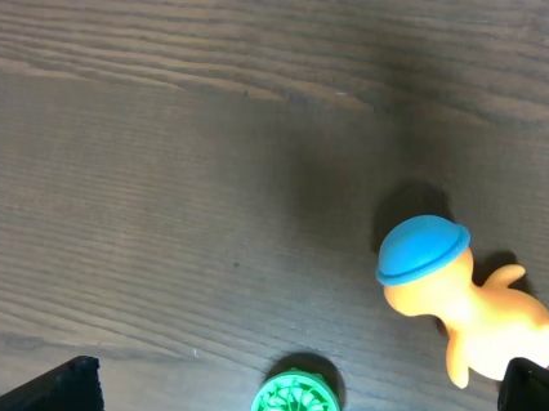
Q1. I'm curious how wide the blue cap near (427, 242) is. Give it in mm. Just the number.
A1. 30

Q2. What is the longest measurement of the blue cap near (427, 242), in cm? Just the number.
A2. 4.7

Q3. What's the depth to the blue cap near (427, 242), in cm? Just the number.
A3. 21.3

